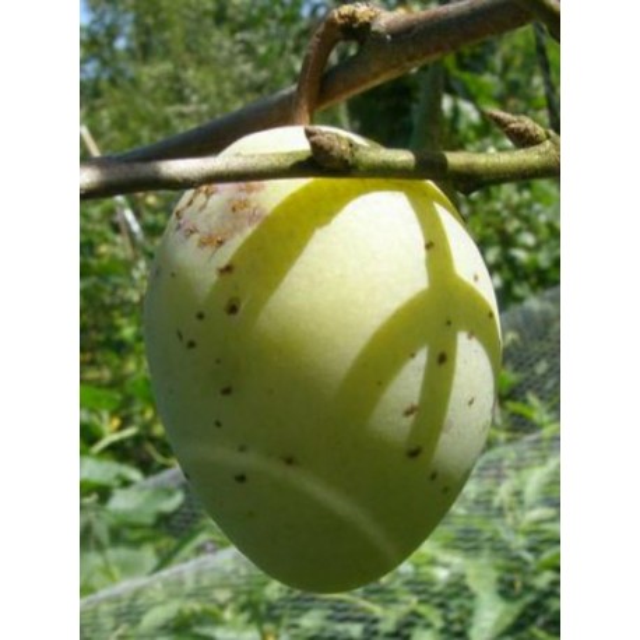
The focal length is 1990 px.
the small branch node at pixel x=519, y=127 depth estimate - 20.3 cm.
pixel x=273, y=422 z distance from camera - 21.0 cm.
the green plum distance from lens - 21.0 cm.
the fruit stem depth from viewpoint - 23.1 cm.
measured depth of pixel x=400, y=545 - 22.3 cm.
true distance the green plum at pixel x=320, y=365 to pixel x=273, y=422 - 0.8 cm.
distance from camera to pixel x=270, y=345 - 21.0 cm.
